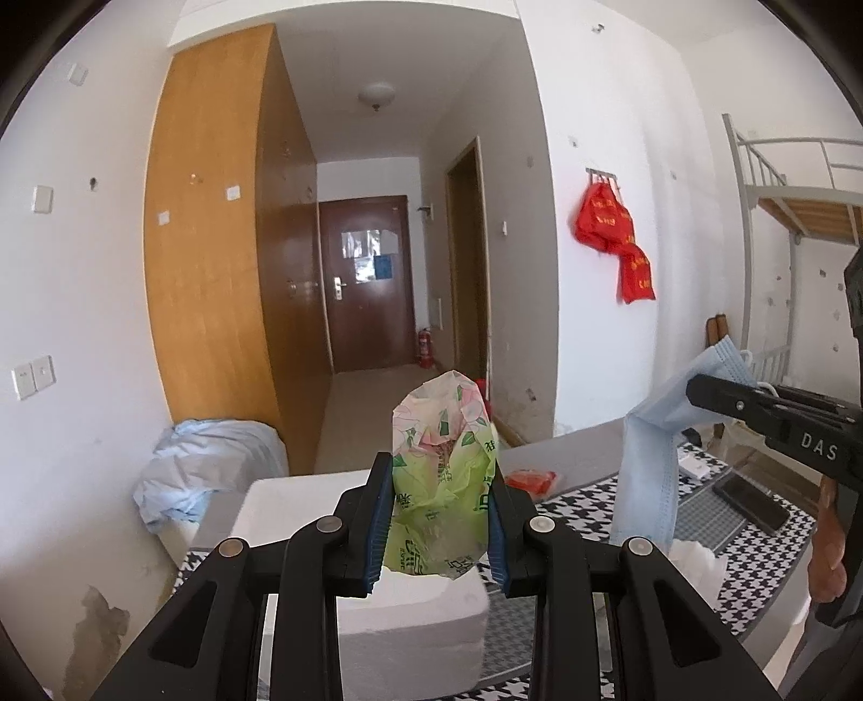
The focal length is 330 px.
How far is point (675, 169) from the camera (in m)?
1.333
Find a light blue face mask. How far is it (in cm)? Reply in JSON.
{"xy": [645, 504], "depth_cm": 15.8}
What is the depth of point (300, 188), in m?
2.162
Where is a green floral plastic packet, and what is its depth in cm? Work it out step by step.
Pixel: (445, 437)
Opposite edges: (393, 471), (493, 477)
Size in the image = sqrt((493 - 393)^2 + (477 - 471)^2) = 100 px
True size ≈ 3.4 cm
Distance = focal length * true size / size in the image = 330 * 3.4 / 100 = 11.2 cm
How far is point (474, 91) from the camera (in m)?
1.666
